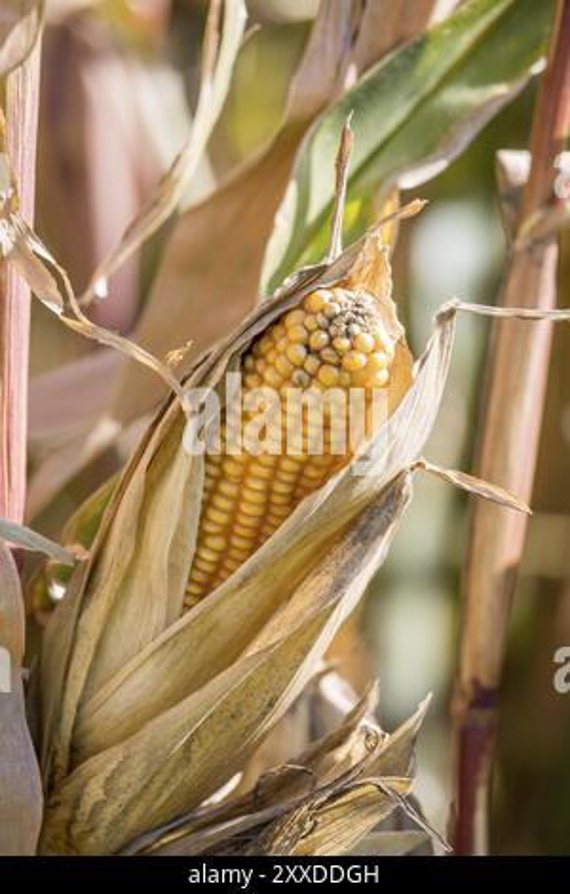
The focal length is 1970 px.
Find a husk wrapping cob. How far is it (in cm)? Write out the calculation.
Pixel: (230, 630)
Opposite edges: (54, 847), (384, 248)
Size in pixels = sqrt((384 - 54)^2 + (847 - 248)^2) = 684 px
Actual size ≈ 22.4 cm
Depth = focal length * actual size / size in pixels = 1970 * 22.4 / 684 = 64.5 cm
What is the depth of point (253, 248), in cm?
79.6
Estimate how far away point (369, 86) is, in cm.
73.0
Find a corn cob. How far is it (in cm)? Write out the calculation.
Pixel: (299, 470)
Opposite edges: (189, 607), (363, 291)
Size in pixels = sqrt((363 - 189)^2 + (607 - 291)^2) = 361 px
Actual size ≈ 11.3 cm
Depth = focal length * actual size / size in pixels = 1970 * 11.3 / 361 = 61.7 cm
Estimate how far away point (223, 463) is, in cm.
62.7
